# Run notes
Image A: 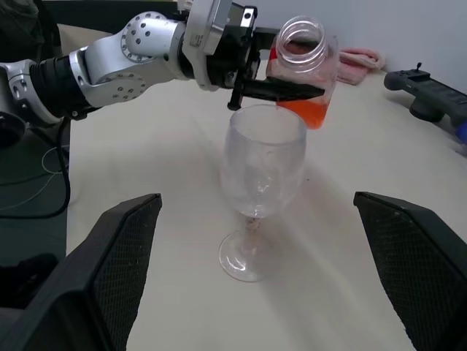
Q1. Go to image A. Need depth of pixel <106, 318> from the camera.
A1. 6.1 cm

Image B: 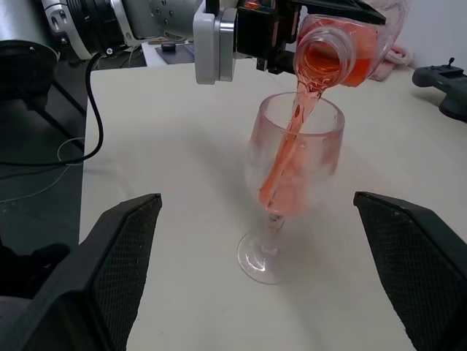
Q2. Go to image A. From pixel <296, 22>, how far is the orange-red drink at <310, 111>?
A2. 8.4 cm

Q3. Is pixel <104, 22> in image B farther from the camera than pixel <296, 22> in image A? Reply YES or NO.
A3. YES

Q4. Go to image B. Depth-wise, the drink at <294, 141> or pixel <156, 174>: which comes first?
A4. the drink at <294, 141>

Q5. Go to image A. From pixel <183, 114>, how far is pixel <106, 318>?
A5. 49.8 cm

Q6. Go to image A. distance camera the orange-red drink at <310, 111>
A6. 28.2 cm

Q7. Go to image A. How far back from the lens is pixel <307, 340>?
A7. 25.7 cm

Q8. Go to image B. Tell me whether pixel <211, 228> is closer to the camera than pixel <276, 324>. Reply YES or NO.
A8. NO

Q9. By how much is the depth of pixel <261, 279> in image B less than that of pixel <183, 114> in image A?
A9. 25.5 cm

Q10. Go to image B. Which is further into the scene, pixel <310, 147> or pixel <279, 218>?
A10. pixel <279, 218>

